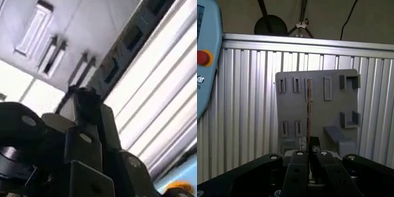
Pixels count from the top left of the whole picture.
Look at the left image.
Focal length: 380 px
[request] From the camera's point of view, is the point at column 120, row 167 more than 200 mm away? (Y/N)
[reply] N
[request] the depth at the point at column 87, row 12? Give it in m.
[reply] 0.387 m
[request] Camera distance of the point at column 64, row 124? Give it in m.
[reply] 0.129 m
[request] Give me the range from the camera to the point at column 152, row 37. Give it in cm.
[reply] 40.9 cm
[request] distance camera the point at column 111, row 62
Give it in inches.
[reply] 6.5 in
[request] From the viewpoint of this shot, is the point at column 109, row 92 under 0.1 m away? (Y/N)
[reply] N
